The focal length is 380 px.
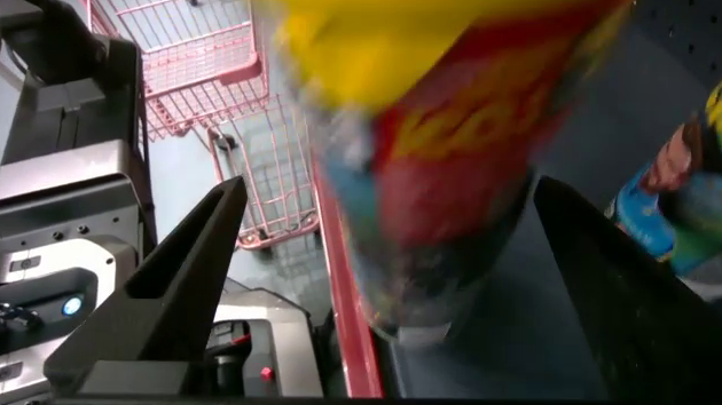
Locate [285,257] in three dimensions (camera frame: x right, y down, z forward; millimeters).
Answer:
(-258, 192, 1283)

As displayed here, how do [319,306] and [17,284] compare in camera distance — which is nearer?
[17,284]

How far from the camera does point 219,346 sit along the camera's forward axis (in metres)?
0.958

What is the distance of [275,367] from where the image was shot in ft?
2.928

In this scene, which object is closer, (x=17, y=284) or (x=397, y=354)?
(x=397, y=354)

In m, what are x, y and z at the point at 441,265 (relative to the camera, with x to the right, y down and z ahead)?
(0.025, 0.020, 0.116)

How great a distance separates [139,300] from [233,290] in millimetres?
1025

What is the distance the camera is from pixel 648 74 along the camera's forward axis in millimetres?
311

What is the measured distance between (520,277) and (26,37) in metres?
0.573

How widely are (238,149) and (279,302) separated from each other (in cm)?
76.6

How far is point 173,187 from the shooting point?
4.692 ft

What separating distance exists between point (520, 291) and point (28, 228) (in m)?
0.496

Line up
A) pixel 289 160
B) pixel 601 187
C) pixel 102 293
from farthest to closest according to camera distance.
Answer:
pixel 289 160 > pixel 102 293 > pixel 601 187

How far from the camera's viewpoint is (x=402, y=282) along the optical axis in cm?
12.7

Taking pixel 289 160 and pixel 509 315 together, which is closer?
pixel 509 315

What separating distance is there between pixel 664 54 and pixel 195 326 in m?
0.412

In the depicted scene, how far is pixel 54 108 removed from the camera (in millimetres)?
467

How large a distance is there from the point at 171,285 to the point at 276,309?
3.079 feet

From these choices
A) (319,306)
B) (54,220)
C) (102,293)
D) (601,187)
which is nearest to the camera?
(601,187)

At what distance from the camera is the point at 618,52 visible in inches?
12.97

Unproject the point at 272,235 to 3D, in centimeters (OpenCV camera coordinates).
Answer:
(-30.0, 11.2, 125.9)

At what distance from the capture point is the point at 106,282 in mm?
356

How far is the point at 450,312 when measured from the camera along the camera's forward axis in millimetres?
156
